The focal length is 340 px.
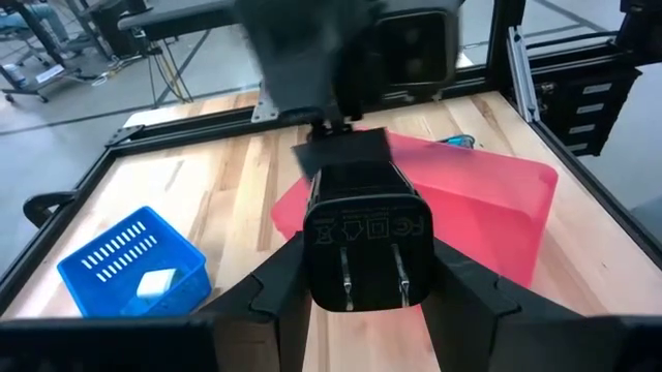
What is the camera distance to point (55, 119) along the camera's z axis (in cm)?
295.4

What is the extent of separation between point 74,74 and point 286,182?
4.048 metres

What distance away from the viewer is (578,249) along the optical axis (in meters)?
0.342

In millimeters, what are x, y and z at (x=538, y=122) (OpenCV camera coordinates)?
(313, -102, 509)

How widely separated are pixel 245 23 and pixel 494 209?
1.159 ft

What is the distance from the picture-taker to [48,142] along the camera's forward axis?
2660mm

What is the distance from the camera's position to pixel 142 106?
9.335ft

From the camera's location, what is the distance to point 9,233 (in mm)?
1904

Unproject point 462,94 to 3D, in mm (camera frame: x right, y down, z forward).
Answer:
(232, -170, 599)

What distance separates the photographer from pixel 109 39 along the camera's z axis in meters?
3.472

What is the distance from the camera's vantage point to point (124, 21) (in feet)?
2.839

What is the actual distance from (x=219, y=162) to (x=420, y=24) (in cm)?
45.6

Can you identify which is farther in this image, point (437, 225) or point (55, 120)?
point (55, 120)

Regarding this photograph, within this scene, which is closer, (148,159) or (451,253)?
(451,253)

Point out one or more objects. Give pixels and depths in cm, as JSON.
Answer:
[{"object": "white packet", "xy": [155, 283], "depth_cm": 35.8}, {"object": "blue slotted basket", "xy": [114, 257], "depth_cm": 41.1}, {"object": "pink translucent plastic bin", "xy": [486, 196], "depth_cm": 41.0}, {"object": "wooden worktop", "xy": [207, 186], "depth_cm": 52.8}]

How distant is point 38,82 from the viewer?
3.209 m

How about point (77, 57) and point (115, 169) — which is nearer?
point (115, 169)

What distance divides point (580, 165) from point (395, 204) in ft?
1.503
